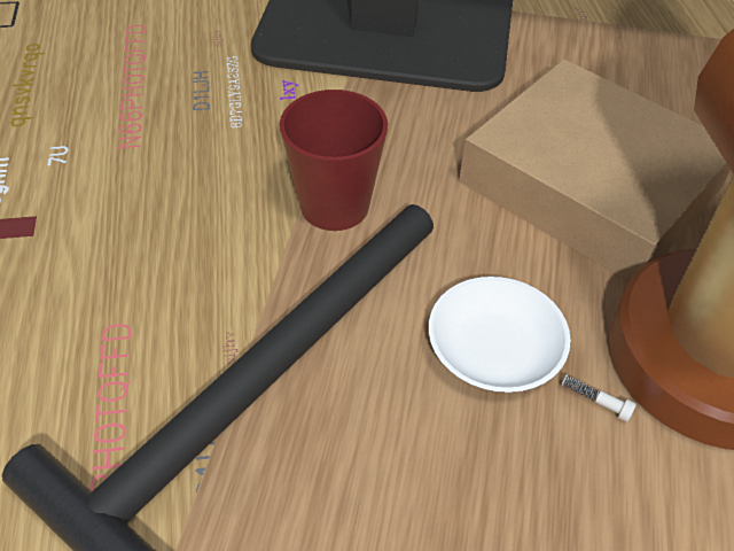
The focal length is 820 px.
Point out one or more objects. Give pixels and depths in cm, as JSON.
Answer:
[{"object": "bolt", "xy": [602, 398], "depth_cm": 48.7}, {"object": "box", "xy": [595, 167], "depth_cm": 56.6}, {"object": "hammer", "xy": [208, 412], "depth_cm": 45.8}, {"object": "cup", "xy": [334, 133], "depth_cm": 58.1}]

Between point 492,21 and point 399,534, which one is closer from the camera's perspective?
point 399,534

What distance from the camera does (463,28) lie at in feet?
2.38

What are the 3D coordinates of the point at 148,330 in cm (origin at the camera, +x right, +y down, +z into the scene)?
(-13.9, 3.5, 52.5)

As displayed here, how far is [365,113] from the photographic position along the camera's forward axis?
0.56 m

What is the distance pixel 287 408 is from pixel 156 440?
0.262ft

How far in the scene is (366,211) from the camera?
1.917 ft

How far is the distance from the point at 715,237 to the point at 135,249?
36.8cm

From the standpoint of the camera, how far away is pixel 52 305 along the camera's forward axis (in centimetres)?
53.5

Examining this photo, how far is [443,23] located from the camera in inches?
28.75

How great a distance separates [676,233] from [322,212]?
0.24 m

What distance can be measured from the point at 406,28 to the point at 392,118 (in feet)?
0.33

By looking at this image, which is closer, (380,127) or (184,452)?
(184,452)

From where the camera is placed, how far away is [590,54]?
2.369 feet

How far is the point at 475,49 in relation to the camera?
2.316 ft

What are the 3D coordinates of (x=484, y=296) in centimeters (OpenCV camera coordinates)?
(7.6, 1.4, 53.4)

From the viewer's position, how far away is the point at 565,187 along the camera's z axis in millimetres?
553

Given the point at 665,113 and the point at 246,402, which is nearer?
the point at 246,402
